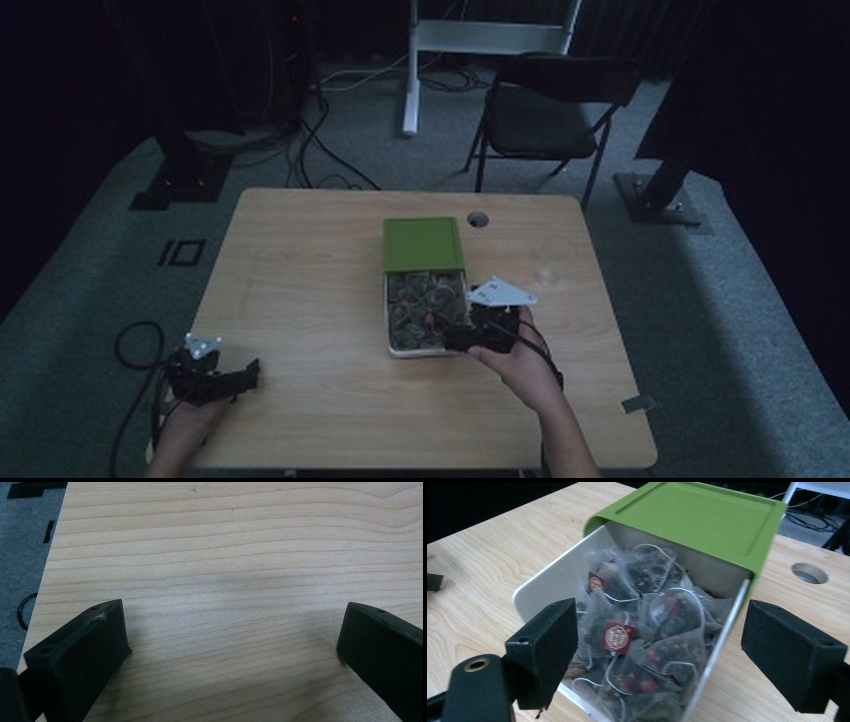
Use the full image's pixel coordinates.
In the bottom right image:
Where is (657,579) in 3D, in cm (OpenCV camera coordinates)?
(1.6, -1.9, 18.7)

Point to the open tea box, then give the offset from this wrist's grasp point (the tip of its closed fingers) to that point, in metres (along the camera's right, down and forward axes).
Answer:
[536,589], offset (-0.086, -0.016, 0.052)

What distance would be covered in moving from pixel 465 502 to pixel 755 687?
94.2 cm

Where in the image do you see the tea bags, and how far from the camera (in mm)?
(647, 632), 157 mm

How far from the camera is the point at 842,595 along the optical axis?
0.301 metres

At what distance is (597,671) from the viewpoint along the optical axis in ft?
0.525

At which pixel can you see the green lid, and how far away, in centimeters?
[696,516], 19.7 centimeters

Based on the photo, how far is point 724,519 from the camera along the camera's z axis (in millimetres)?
193

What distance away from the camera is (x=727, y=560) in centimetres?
14.7

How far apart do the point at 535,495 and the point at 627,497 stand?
37.08 inches

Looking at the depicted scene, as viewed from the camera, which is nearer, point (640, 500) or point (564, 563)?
point (564, 563)

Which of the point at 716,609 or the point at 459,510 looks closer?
the point at 716,609

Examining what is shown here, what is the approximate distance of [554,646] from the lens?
0.074 m

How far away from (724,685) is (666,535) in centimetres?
15.9

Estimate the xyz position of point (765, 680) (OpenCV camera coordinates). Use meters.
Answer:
(0.132, 0.081, 0.222)

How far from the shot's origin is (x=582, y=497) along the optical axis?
1.674ft

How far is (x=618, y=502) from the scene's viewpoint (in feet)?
0.672

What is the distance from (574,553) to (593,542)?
2.4 cm

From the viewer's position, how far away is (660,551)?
173mm

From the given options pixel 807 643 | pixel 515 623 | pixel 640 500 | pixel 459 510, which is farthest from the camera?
pixel 459 510
